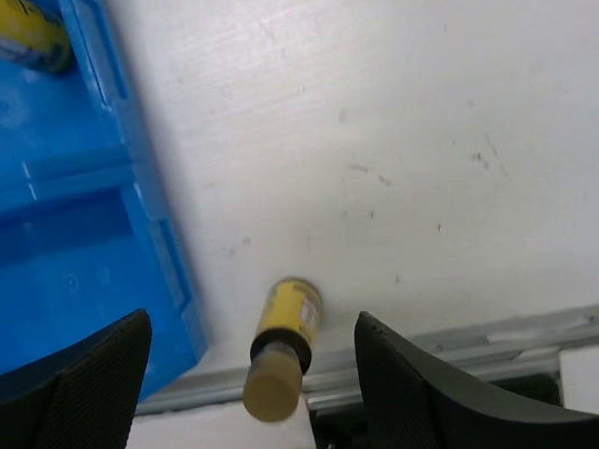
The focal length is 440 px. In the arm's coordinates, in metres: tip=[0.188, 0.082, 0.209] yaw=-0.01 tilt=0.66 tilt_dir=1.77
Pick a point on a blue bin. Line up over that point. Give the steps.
Blue bin: at (46, 239)
Spot straight below the gripper: (303, 233)
Offset right in the image ≈ -0.219 m
Offset up in the image ≈ -0.011 m
Image right, in the arm's axes = (cos(yaw), sin(yaw)) = (cos(-0.01), sin(-0.01)) = (1.000, -0.010)
Image up, in the arm's axes = (-sin(yaw), cos(yaw)) = (0.010, 1.000)
Move = offset right × image right + offset up × image up = -0.219 × (1.000, -0.010) + (-0.011) × (0.010, 1.000) = (-0.219, -0.009) m
Target = tip + move = (0.188, 0.082) + (-0.219, -0.009) = (-0.031, 0.073) m
Distance to move = √((-0.219)² + (-0.009)²) = 0.219 m
Lined up before the move (within 0.02 m)? 0.219 ≥ 0.02, so no
